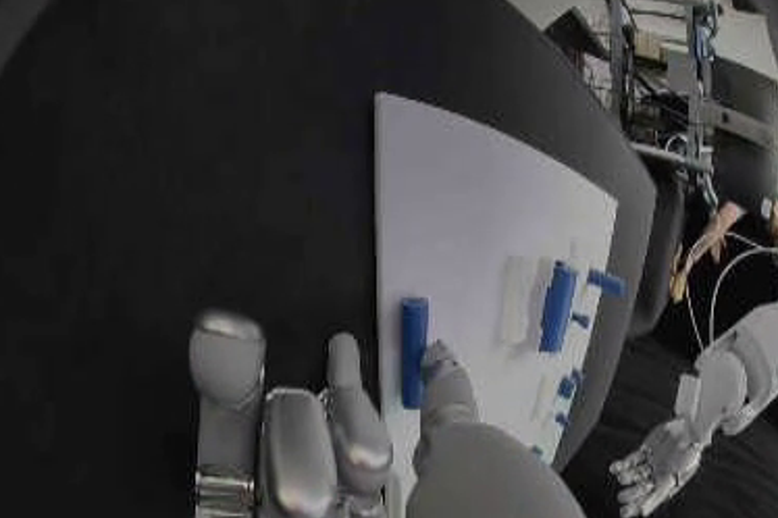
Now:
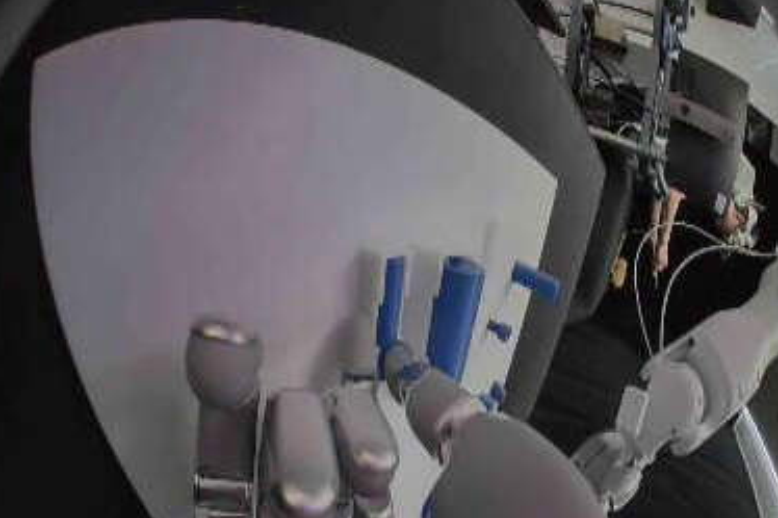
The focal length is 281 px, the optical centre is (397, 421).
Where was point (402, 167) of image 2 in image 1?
[530, 198]
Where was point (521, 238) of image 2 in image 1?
[592, 248]
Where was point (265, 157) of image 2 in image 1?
[476, 185]
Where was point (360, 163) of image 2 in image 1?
[513, 195]
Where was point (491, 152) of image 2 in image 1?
[573, 186]
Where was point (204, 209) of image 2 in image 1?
[451, 205]
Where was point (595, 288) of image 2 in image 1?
[656, 301]
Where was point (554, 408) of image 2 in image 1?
[617, 423]
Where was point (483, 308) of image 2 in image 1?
[574, 298]
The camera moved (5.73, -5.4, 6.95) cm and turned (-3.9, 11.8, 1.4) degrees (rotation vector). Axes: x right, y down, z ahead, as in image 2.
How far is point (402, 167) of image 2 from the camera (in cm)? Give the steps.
Same point in image 1: (530, 198)
Lens distortion: too large to triangulate
Depth by eye ≈ 10.9 cm
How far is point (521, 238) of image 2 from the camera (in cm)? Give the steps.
Same point in image 1: (592, 248)
Lens distortion: too large to triangulate
Depth by eye ≈ 22.9 cm
